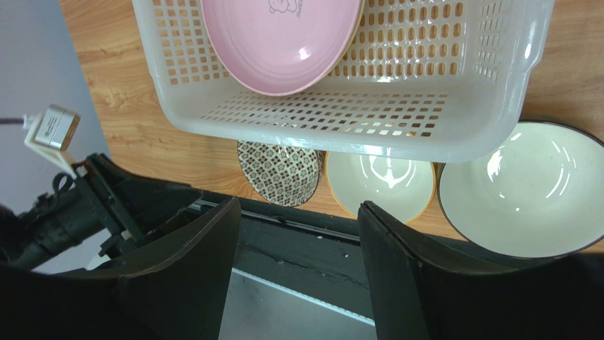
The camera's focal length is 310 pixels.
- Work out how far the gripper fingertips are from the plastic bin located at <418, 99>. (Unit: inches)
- My estimate: 6.8 in.
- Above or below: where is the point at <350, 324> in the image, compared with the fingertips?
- In the image, the point at <350, 324> is below the fingertips.
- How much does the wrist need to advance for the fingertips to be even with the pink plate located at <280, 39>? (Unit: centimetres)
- Something like 24.6 cm.
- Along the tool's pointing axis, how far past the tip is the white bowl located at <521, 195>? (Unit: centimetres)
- Roughly 6.9 cm ahead of the tips.
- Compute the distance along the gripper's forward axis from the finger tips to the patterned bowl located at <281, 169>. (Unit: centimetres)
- Estimated 13.7 cm.
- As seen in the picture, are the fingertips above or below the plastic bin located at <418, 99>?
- The fingertips appear below the plastic bin located at <418, 99> in the picture.
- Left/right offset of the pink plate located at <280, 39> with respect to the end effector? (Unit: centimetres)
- About 2.0 cm left, I think.
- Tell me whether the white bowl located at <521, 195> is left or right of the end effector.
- Right, judging by the image.
